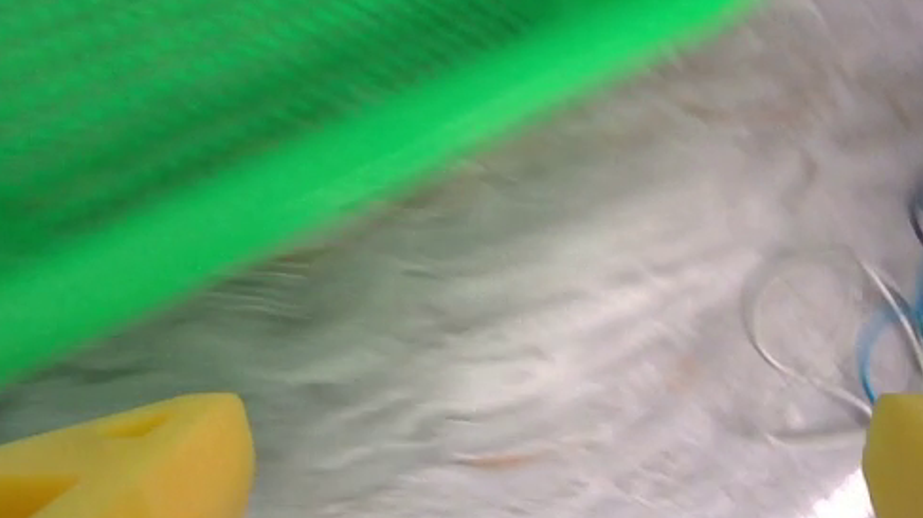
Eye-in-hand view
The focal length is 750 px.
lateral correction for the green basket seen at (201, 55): left
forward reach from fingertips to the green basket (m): 0.145
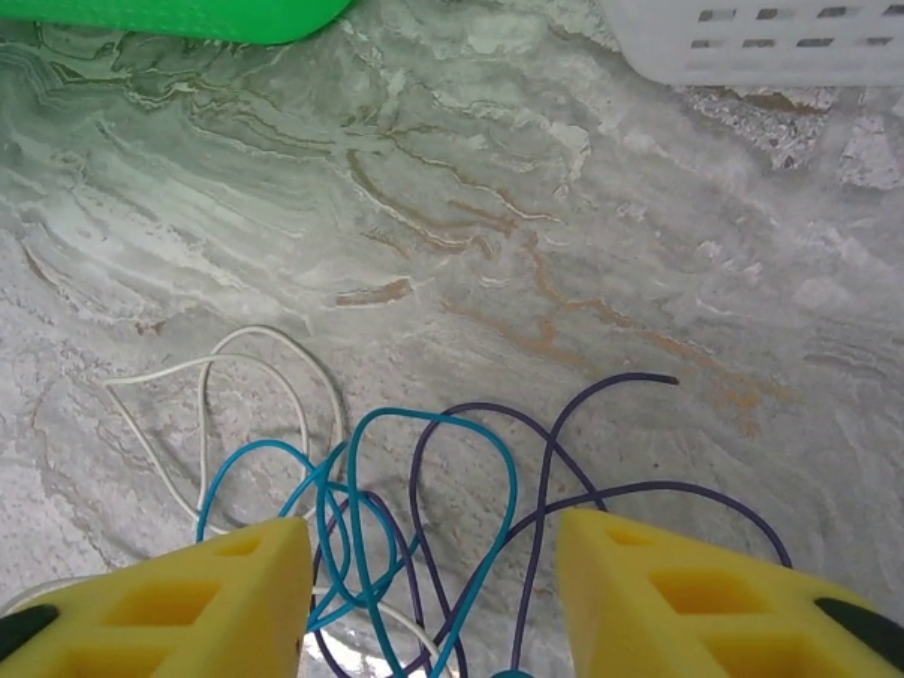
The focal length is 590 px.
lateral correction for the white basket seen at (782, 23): right
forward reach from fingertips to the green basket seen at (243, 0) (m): 0.124
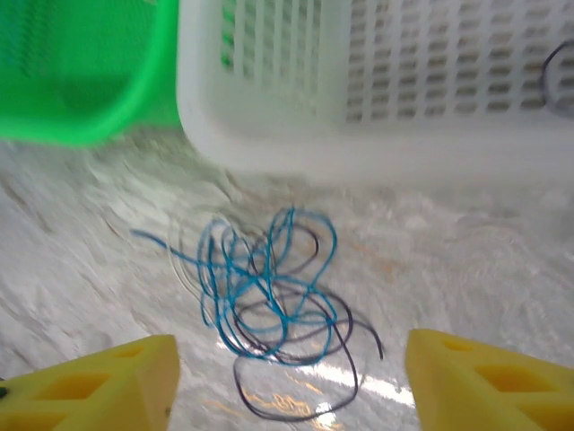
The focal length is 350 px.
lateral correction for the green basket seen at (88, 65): left
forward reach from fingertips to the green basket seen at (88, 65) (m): 0.286
